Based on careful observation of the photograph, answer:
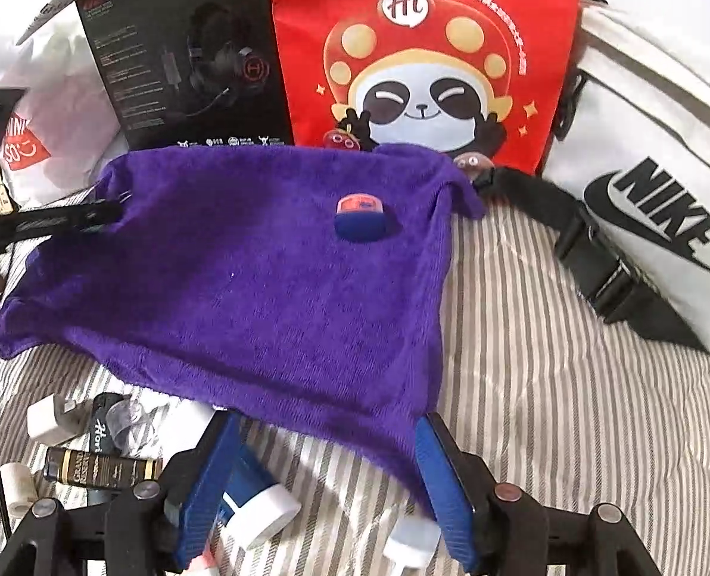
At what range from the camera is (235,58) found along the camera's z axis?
10.67 inches

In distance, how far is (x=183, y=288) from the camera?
0.803 ft

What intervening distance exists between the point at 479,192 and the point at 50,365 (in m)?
0.383

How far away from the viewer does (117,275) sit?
25.8 centimetres

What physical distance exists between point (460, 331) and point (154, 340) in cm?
20.2

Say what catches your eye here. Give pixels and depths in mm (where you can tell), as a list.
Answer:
- red bag (427, 34): 222 mm
- black box (195, 58): 271 mm
- striped sheet (558, 397): 192 mm
- white bag (677, 171)
- purple cloth (248, 284): 244 mm

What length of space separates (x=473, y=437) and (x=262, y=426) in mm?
117

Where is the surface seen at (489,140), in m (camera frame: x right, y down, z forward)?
(0.116, -0.129, 0.282)

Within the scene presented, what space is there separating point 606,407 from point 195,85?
1.412 ft

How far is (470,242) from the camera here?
0.890 feet

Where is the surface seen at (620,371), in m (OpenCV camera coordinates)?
(0.186, 0.051, 0.200)

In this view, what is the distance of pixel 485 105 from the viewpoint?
0.258m

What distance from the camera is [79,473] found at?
0.470ft

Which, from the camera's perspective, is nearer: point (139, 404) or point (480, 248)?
point (139, 404)

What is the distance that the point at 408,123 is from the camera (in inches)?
11.06

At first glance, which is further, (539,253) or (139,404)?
(539,253)

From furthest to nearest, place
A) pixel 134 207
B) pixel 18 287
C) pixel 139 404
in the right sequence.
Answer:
pixel 134 207
pixel 18 287
pixel 139 404

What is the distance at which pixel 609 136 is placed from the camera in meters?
0.217
